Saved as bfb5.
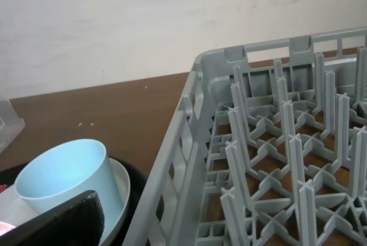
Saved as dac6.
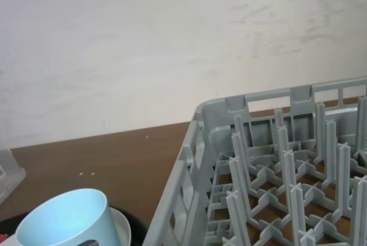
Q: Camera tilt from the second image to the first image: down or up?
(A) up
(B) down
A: (B)
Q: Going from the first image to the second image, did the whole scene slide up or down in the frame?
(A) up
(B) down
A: (B)
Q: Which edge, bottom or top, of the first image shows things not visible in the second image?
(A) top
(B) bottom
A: (B)
